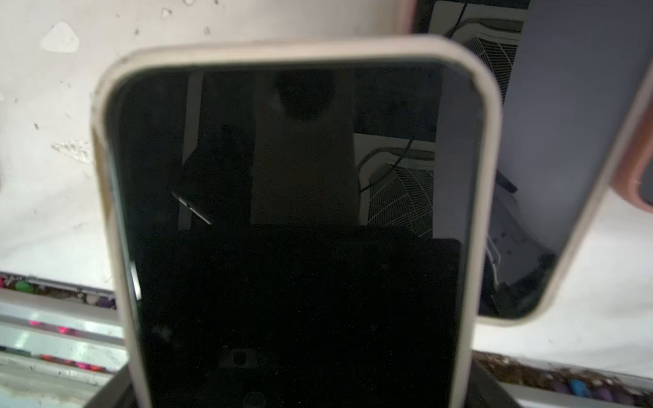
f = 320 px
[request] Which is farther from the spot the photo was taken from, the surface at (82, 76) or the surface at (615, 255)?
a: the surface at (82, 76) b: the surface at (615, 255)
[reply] b
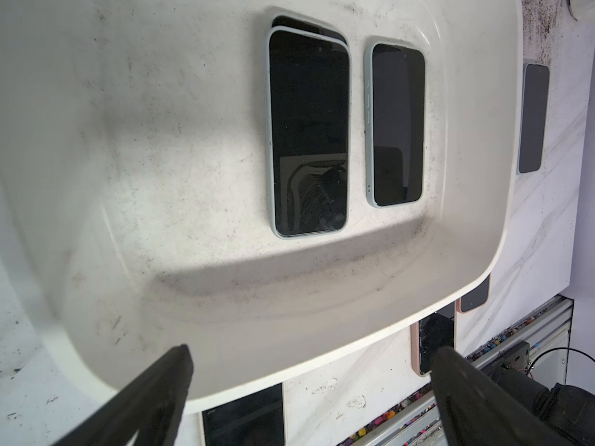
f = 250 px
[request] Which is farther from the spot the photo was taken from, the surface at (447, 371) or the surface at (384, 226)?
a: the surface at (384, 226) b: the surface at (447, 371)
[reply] a
